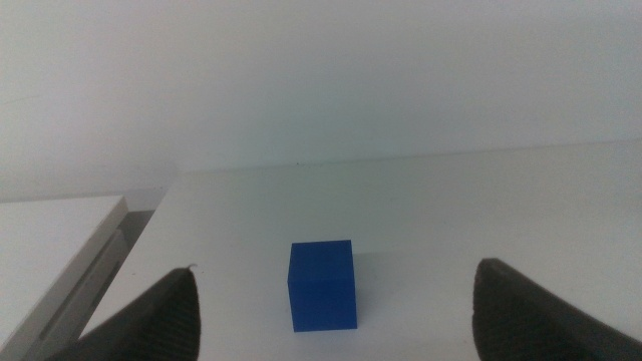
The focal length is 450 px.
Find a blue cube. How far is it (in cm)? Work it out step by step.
Position in the image: (323, 286)
Endpoints: (319, 242), (324, 330)
Apparent size = √((324 - 319)² + (330 - 242)²) = 88 px
Actual size ≈ 6.9 cm
Distance = focal length × actual size / apparent size = 450 × 6.9 / 88 = 35.3 cm
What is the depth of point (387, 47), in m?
0.565
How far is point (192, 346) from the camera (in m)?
0.113
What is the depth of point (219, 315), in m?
0.383
